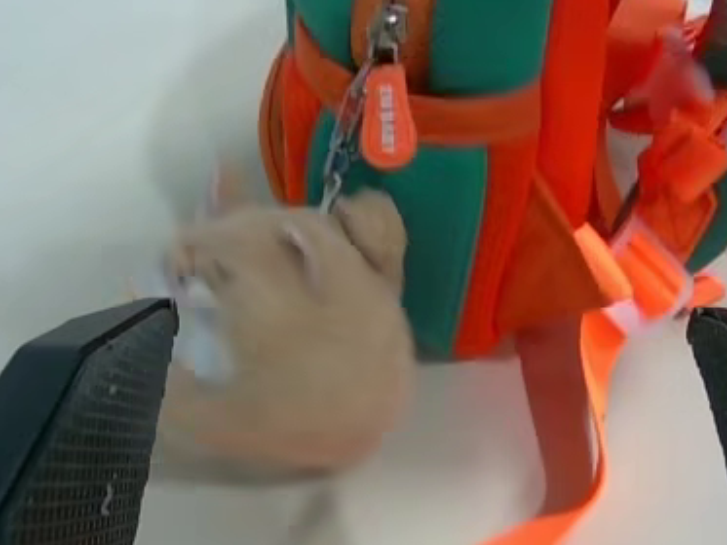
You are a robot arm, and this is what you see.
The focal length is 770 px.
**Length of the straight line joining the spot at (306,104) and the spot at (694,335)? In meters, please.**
0.147 meters

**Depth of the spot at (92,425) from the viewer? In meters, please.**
0.075 meters

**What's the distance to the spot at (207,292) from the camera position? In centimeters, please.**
18.0 centimeters

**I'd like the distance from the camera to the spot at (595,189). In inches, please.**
9.5 inches

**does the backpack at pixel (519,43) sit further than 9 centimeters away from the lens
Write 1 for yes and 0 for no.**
1

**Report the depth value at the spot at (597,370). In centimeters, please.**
25.9 centimeters

